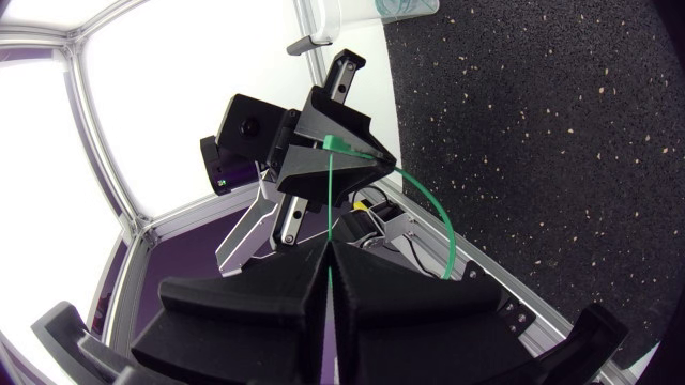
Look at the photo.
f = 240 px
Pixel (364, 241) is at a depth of 46 cm.
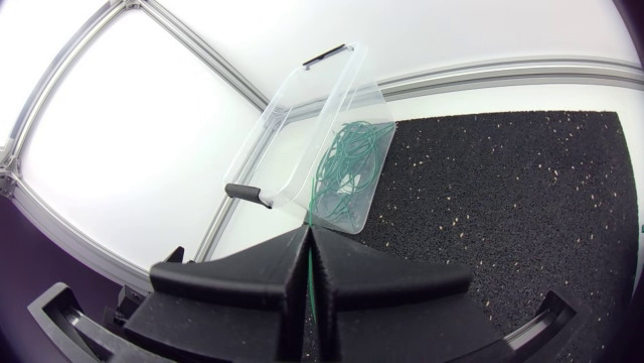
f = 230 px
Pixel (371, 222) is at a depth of 34 cm.
